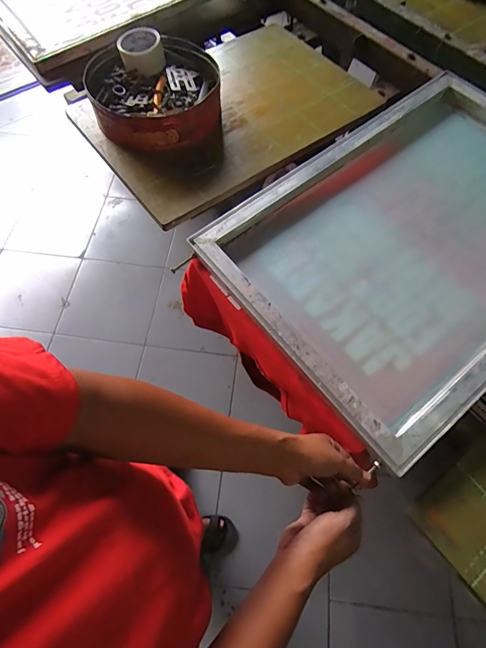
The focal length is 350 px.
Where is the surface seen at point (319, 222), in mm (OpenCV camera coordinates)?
(135, -178, 625)

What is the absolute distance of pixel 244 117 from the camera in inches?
30.13

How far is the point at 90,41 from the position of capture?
804mm

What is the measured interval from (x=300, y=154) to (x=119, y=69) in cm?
40.6

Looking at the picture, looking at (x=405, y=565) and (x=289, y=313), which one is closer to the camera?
(x=289, y=313)

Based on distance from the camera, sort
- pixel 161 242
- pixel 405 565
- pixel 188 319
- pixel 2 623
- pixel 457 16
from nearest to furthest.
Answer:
pixel 2 623, pixel 457 16, pixel 405 565, pixel 188 319, pixel 161 242

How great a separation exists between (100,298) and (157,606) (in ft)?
5.031

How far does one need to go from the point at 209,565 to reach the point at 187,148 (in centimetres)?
124.6

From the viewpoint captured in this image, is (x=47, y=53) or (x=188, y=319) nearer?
(x=47, y=53)

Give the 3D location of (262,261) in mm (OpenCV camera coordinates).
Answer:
(33, -106, 598)

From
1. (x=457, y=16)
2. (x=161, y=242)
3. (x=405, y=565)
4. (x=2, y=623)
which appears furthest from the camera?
(x=161, y=242)

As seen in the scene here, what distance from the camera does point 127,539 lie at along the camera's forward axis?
0.292m

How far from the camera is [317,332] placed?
1.831 feet

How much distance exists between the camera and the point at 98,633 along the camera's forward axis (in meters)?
0.228

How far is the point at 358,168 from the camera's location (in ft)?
2.241

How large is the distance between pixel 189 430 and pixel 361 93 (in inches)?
33.13

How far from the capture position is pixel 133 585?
0.270 metres

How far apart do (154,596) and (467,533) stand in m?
0.391

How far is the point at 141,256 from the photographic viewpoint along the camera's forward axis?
1.718 metres

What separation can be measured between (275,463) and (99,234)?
5.504ft

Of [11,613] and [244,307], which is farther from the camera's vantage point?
[244,307]

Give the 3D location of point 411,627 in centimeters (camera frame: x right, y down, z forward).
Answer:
(53.1, 95.8, 111.8)

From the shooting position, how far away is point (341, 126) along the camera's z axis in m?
0.761
